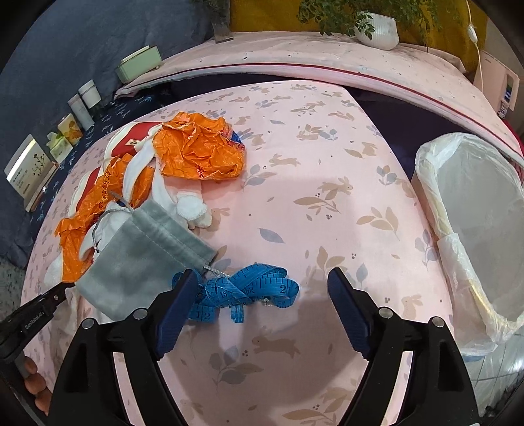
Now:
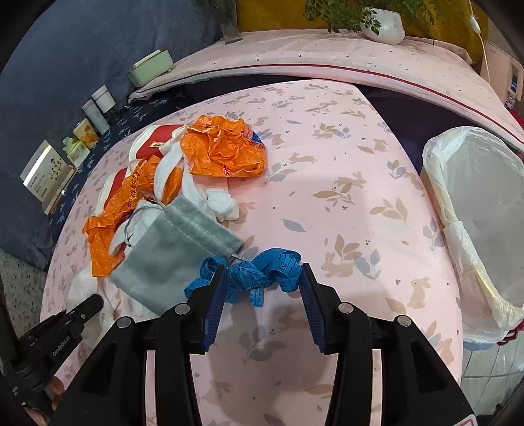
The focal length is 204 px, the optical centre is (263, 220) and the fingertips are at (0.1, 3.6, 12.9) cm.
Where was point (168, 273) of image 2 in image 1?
[136, 284]
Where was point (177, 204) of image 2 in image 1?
[146, 208]
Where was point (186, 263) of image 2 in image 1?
[155, 274]
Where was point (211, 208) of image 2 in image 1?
[180, 214]
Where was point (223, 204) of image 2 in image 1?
[194, 210]
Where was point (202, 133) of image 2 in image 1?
[176, 130]
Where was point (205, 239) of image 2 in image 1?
[175, 248]
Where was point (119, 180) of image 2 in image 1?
[93, 179]
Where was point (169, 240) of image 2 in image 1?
[137, 248]
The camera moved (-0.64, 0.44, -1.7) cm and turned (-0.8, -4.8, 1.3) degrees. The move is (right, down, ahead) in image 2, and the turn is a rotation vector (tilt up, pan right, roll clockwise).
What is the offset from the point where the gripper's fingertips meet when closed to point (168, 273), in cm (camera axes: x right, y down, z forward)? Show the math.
Match in image 1: (136, 284)
Lens distortion: too large to triangulate
Depth by eye ≈ 14.3 cm
Right of the camera ≈ -7.4 cm
Down from the camera ≈ 4.2 cm
From the fingertips = (right, down, depth) − fingertips = (-7.4, 4.2, 14.3) − (0.1, 3.6, 12.9) = (-7.5, 0.6, 1.4) cm
Between the fingers? no
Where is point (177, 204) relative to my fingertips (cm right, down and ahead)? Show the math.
Match in image 1: (146, 208)
Lens distortion: too large to triangulate
Depth by eye ≈ 15.4 cm
Right of the camera ≈ -7.0 cm
Down from the camera ≈ -1.3 cm
From the fingertips = (right, down, depth) − fingertips = (-7.0, -1.3, 15.4) − (0.1, 3.6, 12.9) = (-7.1, -4.9, 2.5) cm
Between the fingers? no
